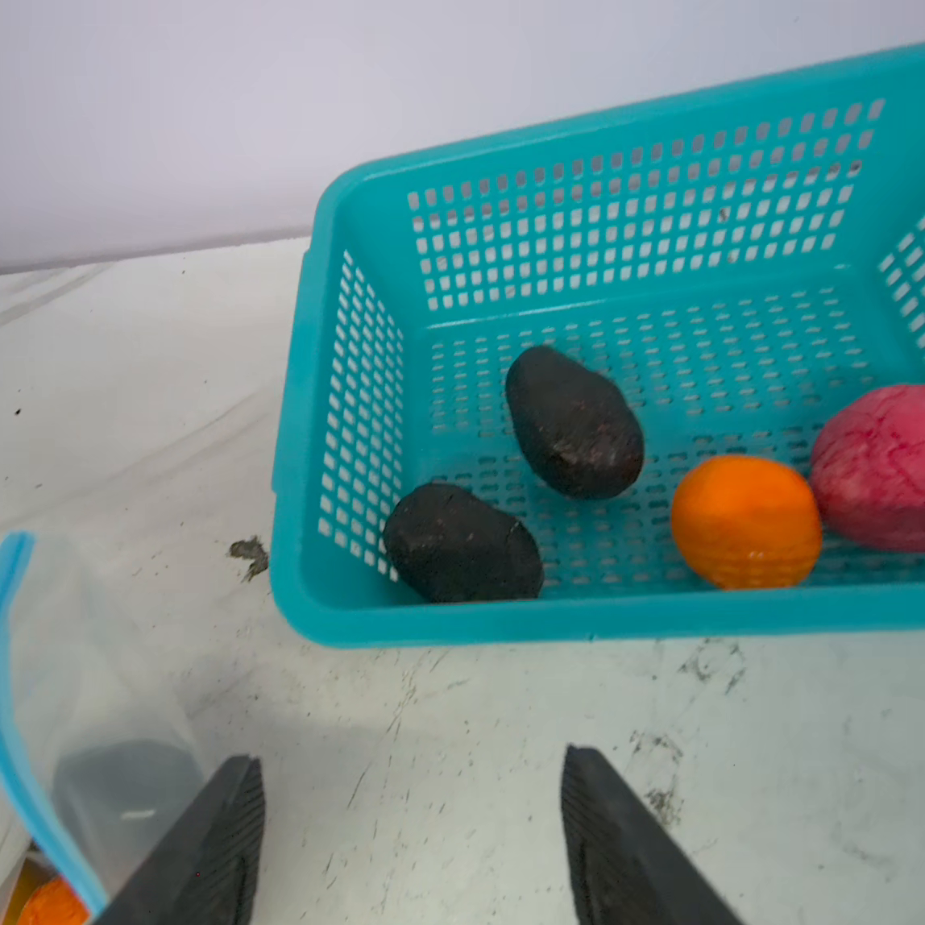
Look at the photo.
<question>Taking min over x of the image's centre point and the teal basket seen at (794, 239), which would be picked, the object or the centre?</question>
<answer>The centre.</answer>
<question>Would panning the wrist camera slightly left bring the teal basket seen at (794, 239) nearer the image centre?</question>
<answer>No.</answer>
